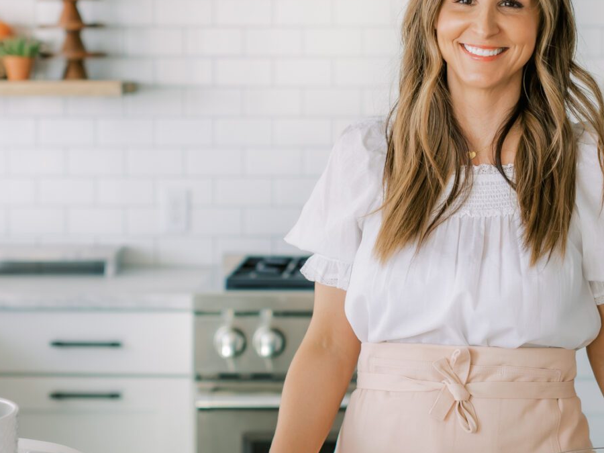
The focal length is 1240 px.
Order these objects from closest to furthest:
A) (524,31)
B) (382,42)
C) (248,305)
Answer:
(524,31) < (248,305) < (382,42)

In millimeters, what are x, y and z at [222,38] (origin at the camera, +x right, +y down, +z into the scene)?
(-261, -615, 4083)

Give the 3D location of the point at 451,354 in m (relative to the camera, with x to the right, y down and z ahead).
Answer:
(0.25, 0.21, 2.08)

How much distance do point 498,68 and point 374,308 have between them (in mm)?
453

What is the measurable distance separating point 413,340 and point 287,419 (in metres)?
0.26

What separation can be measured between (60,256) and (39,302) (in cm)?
41

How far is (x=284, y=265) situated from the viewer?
3763 mm

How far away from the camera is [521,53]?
80.9 inches

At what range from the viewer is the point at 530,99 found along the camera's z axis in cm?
215

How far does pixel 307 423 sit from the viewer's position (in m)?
2.07

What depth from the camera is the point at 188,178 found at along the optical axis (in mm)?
4143

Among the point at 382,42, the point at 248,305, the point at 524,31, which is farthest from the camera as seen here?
the point at 382,42

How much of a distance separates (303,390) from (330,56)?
2134mm

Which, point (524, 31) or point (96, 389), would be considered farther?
point (96, 389)

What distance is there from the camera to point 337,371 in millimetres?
2190

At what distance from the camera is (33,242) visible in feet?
13.7

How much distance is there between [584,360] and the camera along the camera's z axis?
3.46 meters

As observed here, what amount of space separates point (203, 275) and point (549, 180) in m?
1.98

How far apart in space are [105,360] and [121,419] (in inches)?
6.9

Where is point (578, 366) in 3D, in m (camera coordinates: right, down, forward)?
(0.78, 0.40, 3.51)

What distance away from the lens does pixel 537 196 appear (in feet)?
6.82

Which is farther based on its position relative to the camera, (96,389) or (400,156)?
(96,389)

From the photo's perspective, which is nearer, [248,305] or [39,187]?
[248,305]
